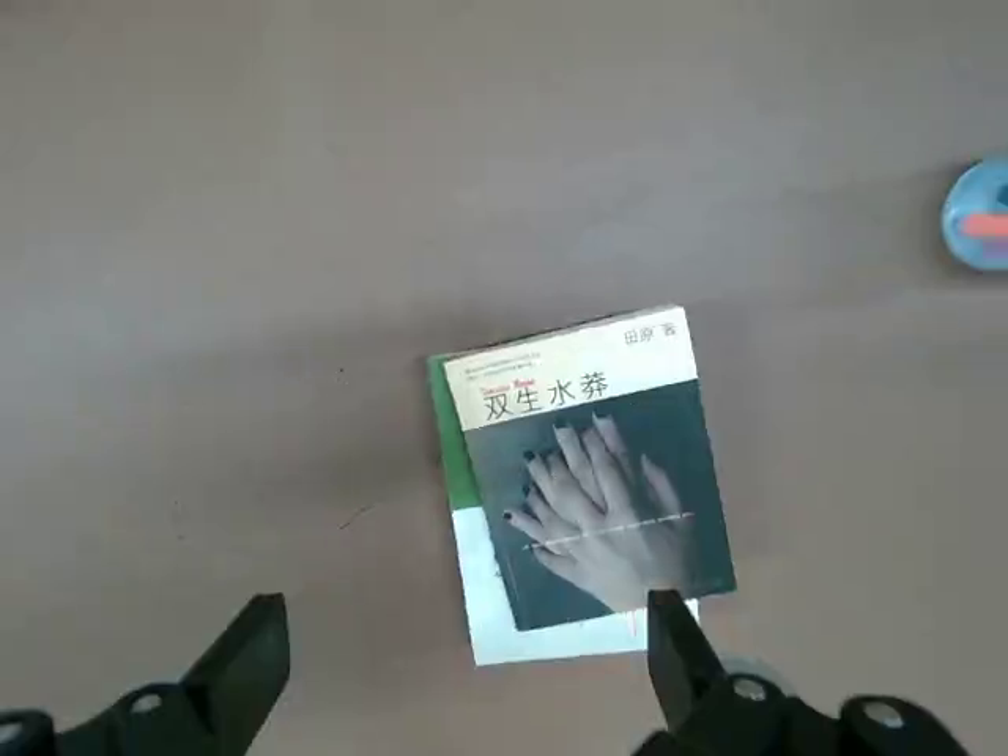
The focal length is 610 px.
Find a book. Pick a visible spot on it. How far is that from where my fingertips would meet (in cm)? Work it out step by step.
Where the fingertips would meet: pixel (472, 594), depth ≈ 15.6 cm
Book: pixel (578, 463), depth ≈ 43.1 cm
Ahead = object depth − fingertip depth = 43.1 − 15.6 = 27.5 cm
Right of the fingertips ≈ 6.0 cm
Down from the fingertips ≈ 0.4 cm
Total distance = √(ahead² + right² + down²) = √(27.5² + 6.0² + 0.4²) = 28.1 cm
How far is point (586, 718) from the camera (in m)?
0.515
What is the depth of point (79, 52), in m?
0.445
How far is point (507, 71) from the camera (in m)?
0.443
